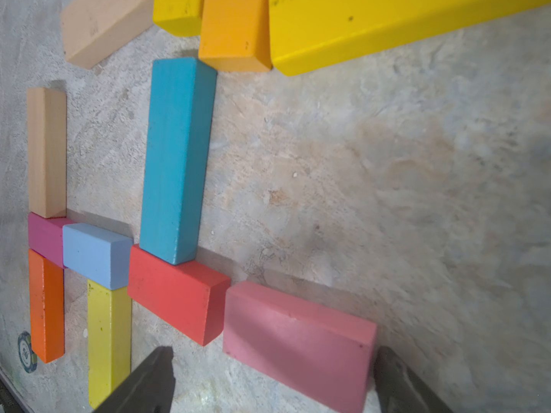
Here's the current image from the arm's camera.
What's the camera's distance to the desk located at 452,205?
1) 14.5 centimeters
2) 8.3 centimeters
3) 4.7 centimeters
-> 2
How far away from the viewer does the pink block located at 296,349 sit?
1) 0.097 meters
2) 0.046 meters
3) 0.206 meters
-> 1
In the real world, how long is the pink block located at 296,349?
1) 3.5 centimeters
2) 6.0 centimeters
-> 2
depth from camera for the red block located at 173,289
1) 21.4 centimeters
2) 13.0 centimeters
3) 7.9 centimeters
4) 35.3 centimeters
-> 2
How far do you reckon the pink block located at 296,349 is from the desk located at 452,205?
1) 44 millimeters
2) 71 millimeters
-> 2
